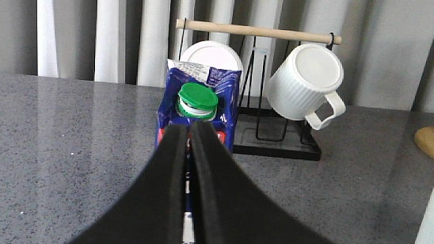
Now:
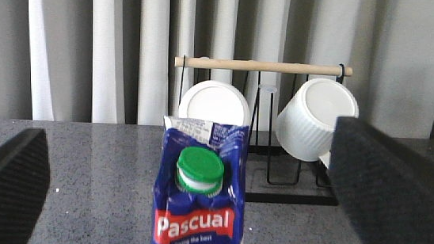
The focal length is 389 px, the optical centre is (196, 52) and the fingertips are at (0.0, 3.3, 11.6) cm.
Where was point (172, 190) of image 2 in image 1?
[173, 115]
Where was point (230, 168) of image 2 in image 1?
[224, 101]
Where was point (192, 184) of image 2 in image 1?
[190, 111]
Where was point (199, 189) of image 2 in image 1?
[196, 115]
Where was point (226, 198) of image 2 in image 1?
[218, 122]
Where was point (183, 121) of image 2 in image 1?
[184, 64]
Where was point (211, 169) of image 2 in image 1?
[208, 99]
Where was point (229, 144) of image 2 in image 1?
[223, 83]
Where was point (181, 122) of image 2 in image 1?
[183, 64]
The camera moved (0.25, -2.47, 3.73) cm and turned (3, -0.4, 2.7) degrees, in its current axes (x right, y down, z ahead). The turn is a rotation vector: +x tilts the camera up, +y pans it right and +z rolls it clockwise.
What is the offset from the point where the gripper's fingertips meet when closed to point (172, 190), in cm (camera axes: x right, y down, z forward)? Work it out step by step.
Same point in image 1: (173, 115)
Lens distortion: small
Without the rotation = (173, 115) rotated by (-3, 0.4, -2.7) degrees = (179, 137)
Shift in y = 137 - 190 = -53 px
Pixels from centre = 137 - 52 = 85 px
Depth = (focal length · move down - pixels from centre · move ahead) / shift = (389 · (-2.47) - 85 · 3.73) / (-53) = (-960.83 - 317.05) / (-53) = -1277.88 / (-53) = 24.1 cm
Right of the camera = (x - centre x) · depth / focal length = (172 - 196) · 24.1 / 389 = -1.5 cm
Down from the camera = (y - centre y) · depth / focal length = (190 - 52) · 24.1 / 389 = 8.5 cm
Offset = (right, down, depth) - fingertips = (-1.5, 8.5, 24.1) - (0.0, 3.3, 11.6) = (-1.5, 5.2, 12.5) cm
Would the fingertips close on that exact spot? no
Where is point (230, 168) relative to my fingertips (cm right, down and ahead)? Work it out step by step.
Same point in image 1: (224, 101)
Lens distortion: small
Without the rotation = (224, 101) rotated by (-3, 0.4, -2.7) degrees = (230, 120)
Shift in y = 120 - 168 = -48 px
Pixels from centre = 120 - 52 = 68 px
Depth = (focal length · move down - pixels from centre · move ahead) / shift = (389 · (-2.47) - 68 · 3.73) / (-48) = (-960.83 - 253.64) / (-48) = -1214.47 / (-48) = 25.3 cm
Right of the camera = (x - centre x) · depth / focal length = (230 - 196) · 25.3 / 389 = 2.2 cm
Down from the camera = (y - centre y) · depth / focal length = (168 - 52) · 25.3 / 389 = 7.5 cm
Offset = (right, down, depth) - fingertips = (2.2, 7.5, 25.3) - (0.0, 3.3, 11.6) = (2.2, 4.2, 13.7) cm
Would the fingertips close on that exact spot? no
